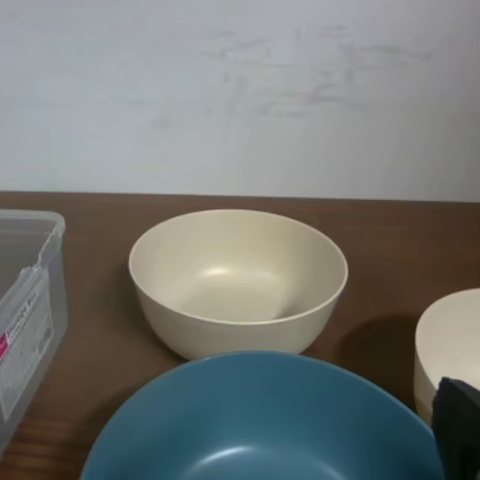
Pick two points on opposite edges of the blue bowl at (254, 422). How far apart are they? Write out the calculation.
True size ≈ 15.2 cm
Opposite edges: (108, 423), (422, 423)
Size in pixels = 422 − 108 = 314 px
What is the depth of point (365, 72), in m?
0.55
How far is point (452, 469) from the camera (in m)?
0.09
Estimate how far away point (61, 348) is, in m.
0.36
